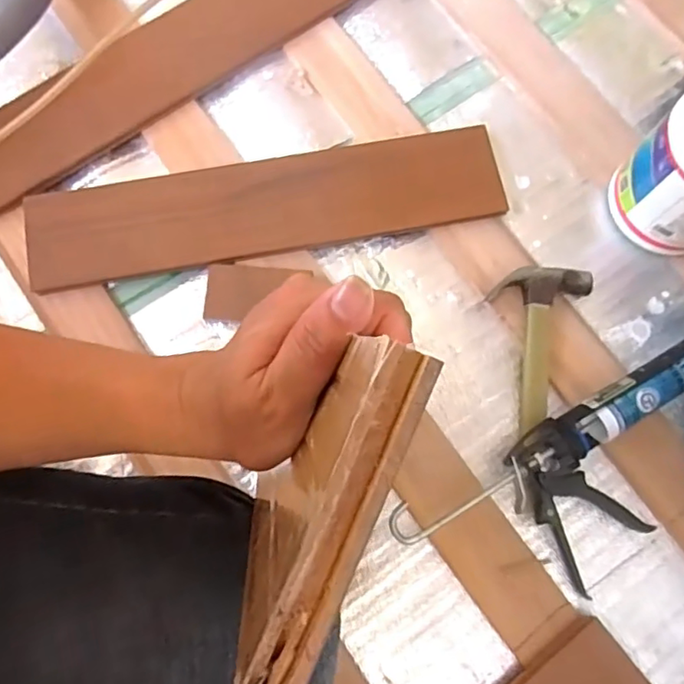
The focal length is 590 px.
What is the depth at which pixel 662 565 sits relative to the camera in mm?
670

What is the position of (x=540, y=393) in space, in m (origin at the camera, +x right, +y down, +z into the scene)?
(0.240, 0.062, 0.712)

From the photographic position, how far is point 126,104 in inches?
33.21

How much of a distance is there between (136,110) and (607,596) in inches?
34.42

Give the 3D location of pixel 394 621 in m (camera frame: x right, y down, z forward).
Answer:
(0.057, 0.305, 0.643)

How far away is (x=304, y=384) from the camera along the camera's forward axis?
0.24 m

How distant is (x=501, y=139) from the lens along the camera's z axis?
0.79 meters

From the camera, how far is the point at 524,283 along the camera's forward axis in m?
0.72

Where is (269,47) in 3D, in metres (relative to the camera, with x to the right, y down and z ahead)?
(-0.104, -0.424, 0.848)

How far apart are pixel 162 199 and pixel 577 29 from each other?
25.44 inches

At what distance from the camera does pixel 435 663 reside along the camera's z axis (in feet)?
2.09

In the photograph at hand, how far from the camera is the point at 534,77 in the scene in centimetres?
83.2

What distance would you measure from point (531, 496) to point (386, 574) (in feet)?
0.60

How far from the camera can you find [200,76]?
856mm

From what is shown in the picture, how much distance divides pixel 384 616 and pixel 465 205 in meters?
0.50

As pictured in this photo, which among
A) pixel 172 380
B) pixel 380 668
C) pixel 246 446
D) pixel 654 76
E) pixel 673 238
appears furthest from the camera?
pixel 654 76

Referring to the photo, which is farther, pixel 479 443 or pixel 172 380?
pixel 479 443

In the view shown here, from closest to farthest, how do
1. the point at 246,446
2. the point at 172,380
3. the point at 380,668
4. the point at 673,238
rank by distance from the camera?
the point at 246,446 < the point at 172,380 < the point at 380,668 < the point at 673,238

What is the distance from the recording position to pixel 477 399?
2.316ft

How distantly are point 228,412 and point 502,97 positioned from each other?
0.72 m

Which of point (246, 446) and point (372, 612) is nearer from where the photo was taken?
point (246, 446)

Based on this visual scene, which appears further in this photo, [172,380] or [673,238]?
[673,238]

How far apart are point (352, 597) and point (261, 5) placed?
777 millimetres
